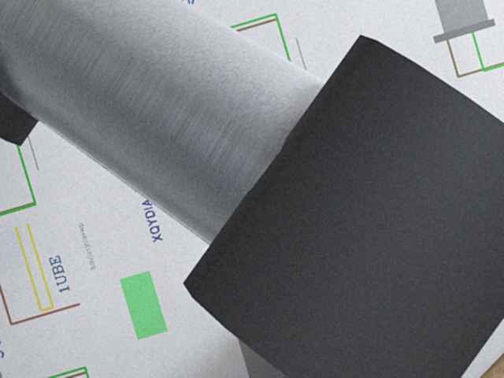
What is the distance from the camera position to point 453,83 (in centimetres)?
98.9

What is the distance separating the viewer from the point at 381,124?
548 mm

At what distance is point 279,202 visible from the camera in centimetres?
56.2

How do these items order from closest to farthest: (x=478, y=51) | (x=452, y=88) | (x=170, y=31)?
(x=452, y=88) → (x=170, y=31) → (x=478, y=51)

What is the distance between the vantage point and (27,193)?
39.05 inches

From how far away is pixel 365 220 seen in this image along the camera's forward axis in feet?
1.781

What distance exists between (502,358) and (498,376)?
0.038ft

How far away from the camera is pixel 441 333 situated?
1.808ft

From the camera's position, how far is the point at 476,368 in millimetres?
996

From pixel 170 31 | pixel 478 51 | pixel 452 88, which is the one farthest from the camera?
pixel 478 51

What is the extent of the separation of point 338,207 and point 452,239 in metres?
0.039

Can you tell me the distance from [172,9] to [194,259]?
0.340 metres

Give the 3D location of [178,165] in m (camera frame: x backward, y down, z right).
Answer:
(-0.620, -0.009, -0.027)

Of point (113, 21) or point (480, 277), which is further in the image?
point (113, 21)

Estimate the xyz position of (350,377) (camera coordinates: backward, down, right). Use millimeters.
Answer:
(-543, 61, 32)

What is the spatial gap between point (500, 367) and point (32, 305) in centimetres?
27.9

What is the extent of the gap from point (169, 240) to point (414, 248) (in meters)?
0.463

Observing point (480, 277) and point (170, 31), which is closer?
point (480, 277)

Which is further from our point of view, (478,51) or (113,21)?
(478,51)

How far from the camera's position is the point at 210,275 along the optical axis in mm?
568

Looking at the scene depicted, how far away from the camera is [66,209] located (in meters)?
0.992

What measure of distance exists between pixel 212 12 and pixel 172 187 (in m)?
0.376

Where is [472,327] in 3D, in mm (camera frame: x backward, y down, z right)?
(-559, 46, 74)
